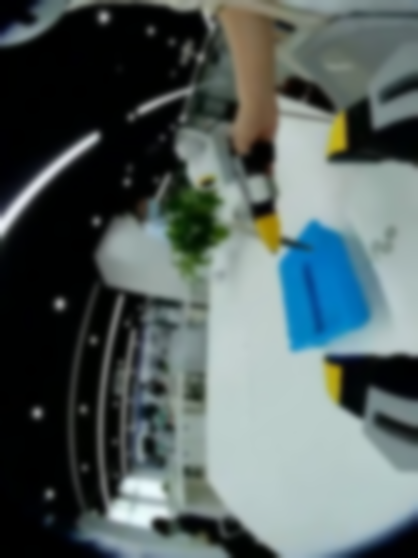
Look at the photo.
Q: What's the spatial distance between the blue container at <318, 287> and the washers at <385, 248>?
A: around 0.142 m
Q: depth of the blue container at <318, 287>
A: around 0.306 m
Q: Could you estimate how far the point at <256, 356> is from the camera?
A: around 0.503 m
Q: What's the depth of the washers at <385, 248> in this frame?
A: around 0.177 m
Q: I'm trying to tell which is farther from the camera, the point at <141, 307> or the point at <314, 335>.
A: the point at <141, 307>
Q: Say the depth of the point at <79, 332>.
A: around 3.125 m
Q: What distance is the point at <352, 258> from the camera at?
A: around 0.239 m
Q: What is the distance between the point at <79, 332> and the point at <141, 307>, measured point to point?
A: around 2.240 m
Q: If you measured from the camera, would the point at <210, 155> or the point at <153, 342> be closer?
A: the point at <210, 155>
